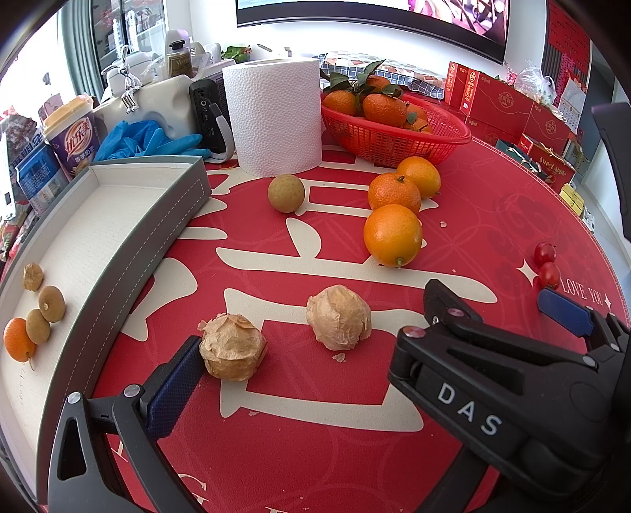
(1) How much deeper does the lone longan seen at x=286, y=193 sit in the image than the gray tray seen at x=118, y=253 (m)? Reply in plain English.
Solution: I'd say 0.05 m.
(2) Estimate the distance from the camera to the husked groundcherry seen at x=233, y=347. (Unit: m) Reply in plain English.
Solution: About 0.09 m from the camera.
(3) Which of these two is further from the camera: the red tablecloth seen at x=316, y=454, pixel x=310, y=161? Reply in plain English.
Solution: I think pixel x=310, y=161.
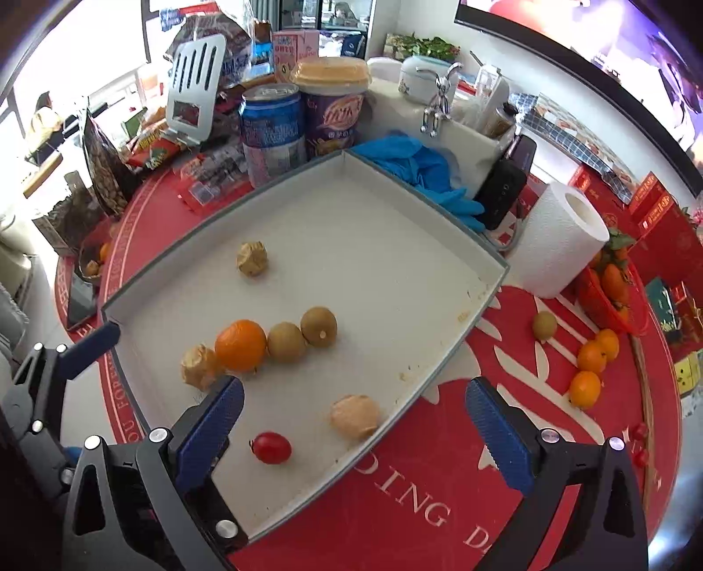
(4) How much deeper does the tray seen at x=396, y=211 sit in the image than pixel x=429, y=506 (m)? Reply in plain English.
Solution: I'd say 0.11 m.
(5) Estimate the distance from the camera to pixel x=145, y=398. (Unit: m) Reply in plain English.
Solution: About 0.14 m from the camera.
(6) Which of these two is further from the camera: pixel x=316, y=177, pixel x=504, y=371? Reply in plain English.
Solution: I think pixel x=316, y=177.
